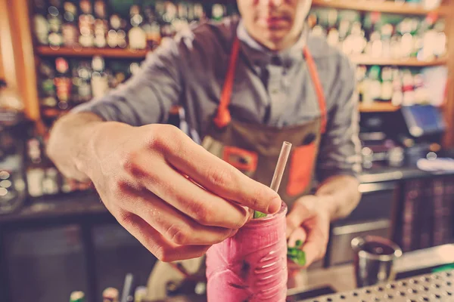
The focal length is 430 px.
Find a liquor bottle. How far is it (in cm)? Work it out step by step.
Location: (34, 168)
Opposite edges: (33, 138), (35, 196)
Apparent size = sqrt((35 - 33)^2 + (196 - 138)^2) = 58 px
Real size ≈ 23.2 cm
Depth = focal length * real size / apparent size = 430 * 23.2 / 58 = 172.0 cm
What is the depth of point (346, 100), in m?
1.22
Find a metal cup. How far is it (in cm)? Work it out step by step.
Location: (374, 260)
Opposite edges: (371, 285), (377, 236)
Apparent size = sqrt((377 - 371)^2 + (285 - 236)^2) = 49 px
Real size ≈ 9.1 cm
Depth = focal length * real size / apparent size = 430 * 9.1 / 49 = 79.9 cm
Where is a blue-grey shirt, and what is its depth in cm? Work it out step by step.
Location: (251, 87)
Opposite edges: (76, 108), (356, 103)
Apparent size = sqrt((356 - 76)^2 + (108 - 103)^2) = 280 px
Real size ≈ 71.6 cm
Depth = focal length * real size / apparent size = 430 * 71.6 / 280 = 110.0 cm
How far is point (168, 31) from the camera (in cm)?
192.7
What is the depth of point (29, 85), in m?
1.75
